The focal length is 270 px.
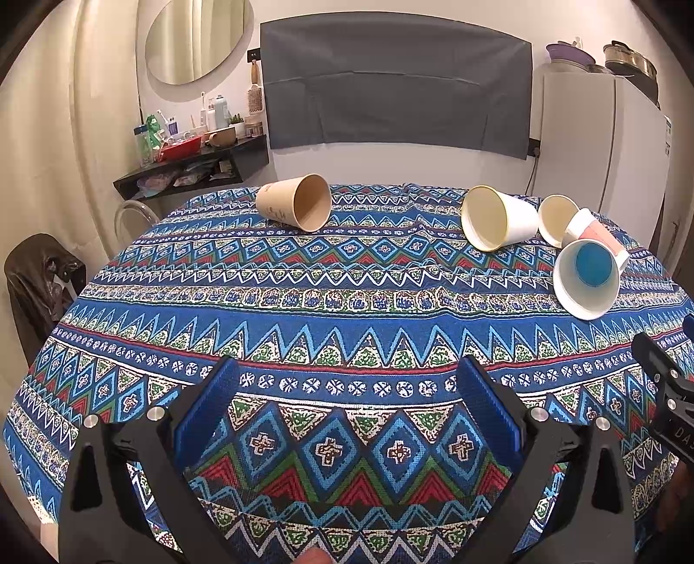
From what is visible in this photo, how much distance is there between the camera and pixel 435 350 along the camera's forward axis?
17.3cm

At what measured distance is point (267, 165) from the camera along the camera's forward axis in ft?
3.492

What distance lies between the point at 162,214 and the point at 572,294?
61.08 inches

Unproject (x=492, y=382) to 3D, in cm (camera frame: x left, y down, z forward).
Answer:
(-5.4, 3.7, 8.3)

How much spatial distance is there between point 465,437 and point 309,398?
95mm

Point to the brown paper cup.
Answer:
[295, 208]

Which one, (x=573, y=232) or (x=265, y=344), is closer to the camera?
(x=265, y=344)

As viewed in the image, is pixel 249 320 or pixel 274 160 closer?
pixel 249 320

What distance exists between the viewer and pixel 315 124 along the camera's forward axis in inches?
37.19

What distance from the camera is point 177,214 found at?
16.73 inches

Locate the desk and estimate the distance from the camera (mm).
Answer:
(347,304), 216 mm

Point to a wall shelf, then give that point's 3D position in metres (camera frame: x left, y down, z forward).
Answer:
(191, 169), at (0.591, -0.432, 0.832)

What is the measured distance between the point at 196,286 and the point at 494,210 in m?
0.326

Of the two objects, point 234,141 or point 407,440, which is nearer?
point 407,440

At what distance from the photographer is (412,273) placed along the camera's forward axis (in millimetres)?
244

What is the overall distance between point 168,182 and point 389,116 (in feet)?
3.023

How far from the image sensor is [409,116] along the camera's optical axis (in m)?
0.898

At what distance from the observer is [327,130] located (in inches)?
37.79

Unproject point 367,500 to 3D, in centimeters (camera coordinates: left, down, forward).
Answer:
(-1.0, 10.5, 9.7)

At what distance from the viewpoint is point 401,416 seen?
0.447ft
